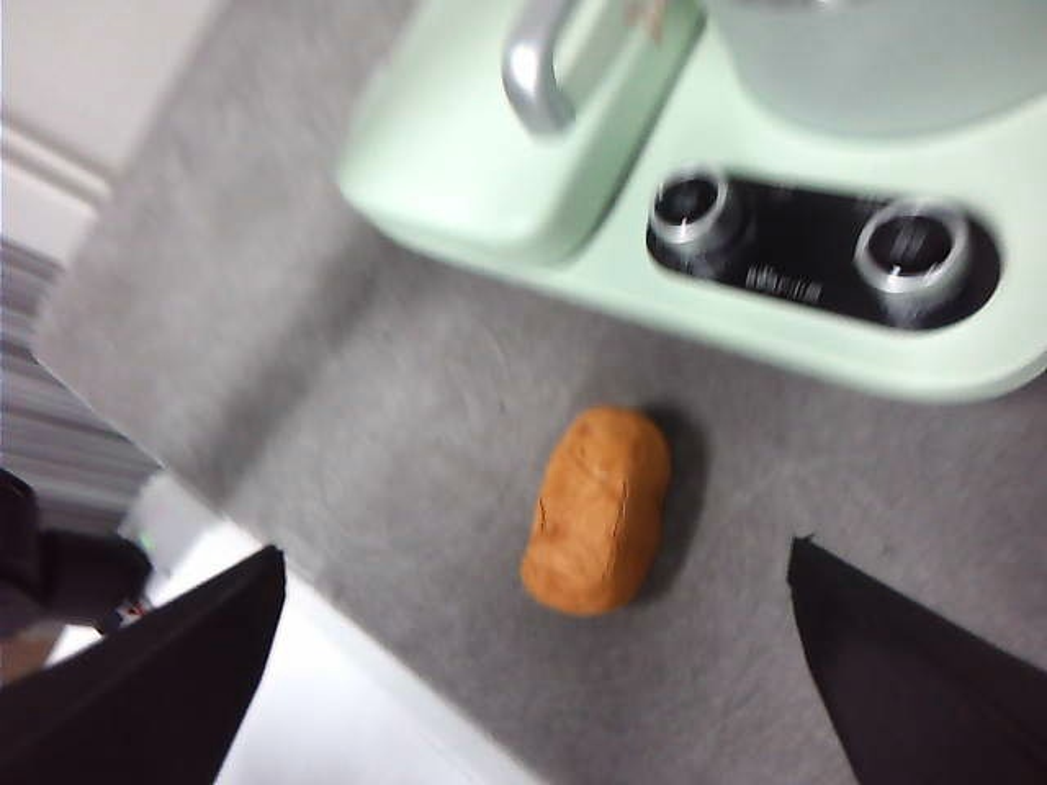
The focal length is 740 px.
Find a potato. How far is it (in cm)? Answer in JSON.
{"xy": [591, 551], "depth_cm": 29.9}
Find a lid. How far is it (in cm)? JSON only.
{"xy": [467, 172], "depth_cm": 35.3}
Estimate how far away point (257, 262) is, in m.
0.575
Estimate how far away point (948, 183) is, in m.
0.263
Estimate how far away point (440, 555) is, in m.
0.395
